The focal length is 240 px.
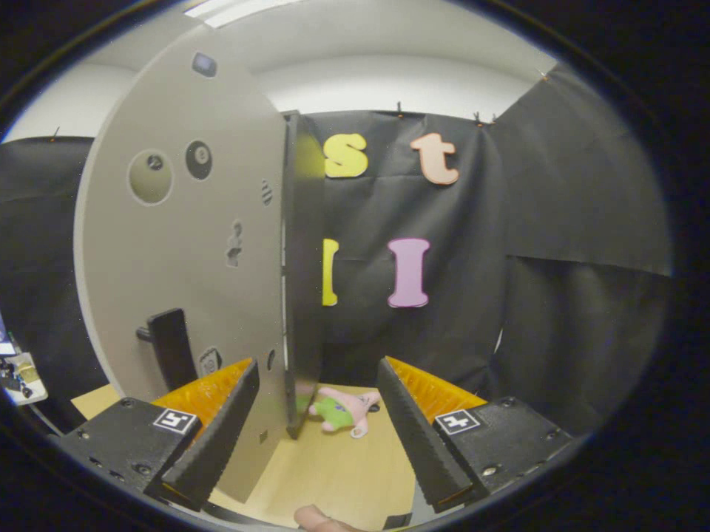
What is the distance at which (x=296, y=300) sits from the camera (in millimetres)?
459

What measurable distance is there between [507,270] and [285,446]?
3.332 feet

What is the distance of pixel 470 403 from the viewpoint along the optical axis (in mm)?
90

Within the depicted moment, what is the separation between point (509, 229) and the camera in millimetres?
795

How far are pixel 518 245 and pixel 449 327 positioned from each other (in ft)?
1.490

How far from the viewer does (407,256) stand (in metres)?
0.896

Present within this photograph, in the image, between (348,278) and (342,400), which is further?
(348,278)

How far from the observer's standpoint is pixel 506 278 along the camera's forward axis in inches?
32.15

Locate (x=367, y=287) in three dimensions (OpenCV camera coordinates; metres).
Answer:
(0.051, 0.095, 0.926)

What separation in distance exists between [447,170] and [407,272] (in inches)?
19.48

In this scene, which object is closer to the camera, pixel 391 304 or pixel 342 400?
pixel 342 400

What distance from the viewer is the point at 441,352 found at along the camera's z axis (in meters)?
0.900

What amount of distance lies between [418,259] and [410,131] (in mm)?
615

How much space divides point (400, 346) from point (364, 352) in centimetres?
14.9

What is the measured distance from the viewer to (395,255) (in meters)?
0.903

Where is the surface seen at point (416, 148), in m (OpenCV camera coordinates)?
(0.268, -0.540, 0.857)

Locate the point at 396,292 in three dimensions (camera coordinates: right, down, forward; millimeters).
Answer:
(158, 112, 910)

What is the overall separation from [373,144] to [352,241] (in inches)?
18.84

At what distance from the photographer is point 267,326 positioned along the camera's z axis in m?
0.374

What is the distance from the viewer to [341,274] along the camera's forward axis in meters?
0.936
